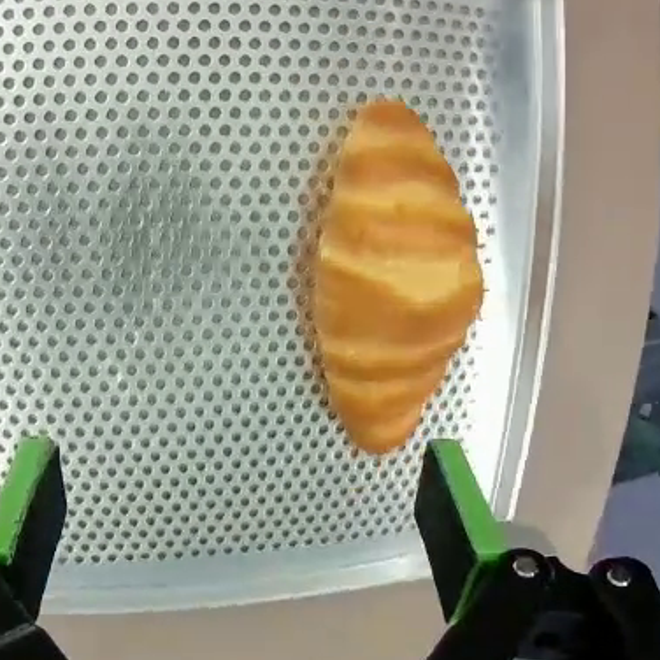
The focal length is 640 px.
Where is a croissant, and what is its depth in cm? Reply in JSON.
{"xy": [395, 295], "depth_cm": 22.3}
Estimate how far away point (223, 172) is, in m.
0.252
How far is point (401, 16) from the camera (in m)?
0.248
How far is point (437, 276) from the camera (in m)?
0.223
